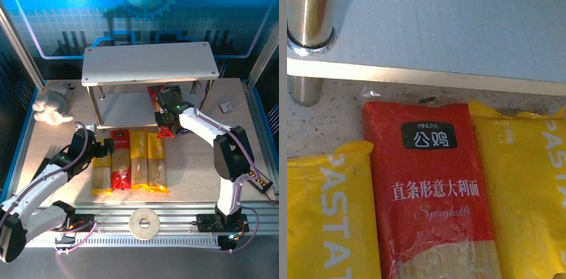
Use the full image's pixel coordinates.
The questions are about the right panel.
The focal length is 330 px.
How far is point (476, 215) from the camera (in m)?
0.22
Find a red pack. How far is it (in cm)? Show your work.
Position in the image: (434, 212)
Endpoints: (379, 245), (492, 231)
Span in pixels = √((492 - 379)² + (245 - 231)²) = 114 px
Physical span ≈ 7.7 cm
Distance from the camera = focal length × physical span / span in pixels = 330 × 7.7 / 114 = 22.3 cm
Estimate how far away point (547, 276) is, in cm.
21.5
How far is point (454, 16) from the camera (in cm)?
22.4
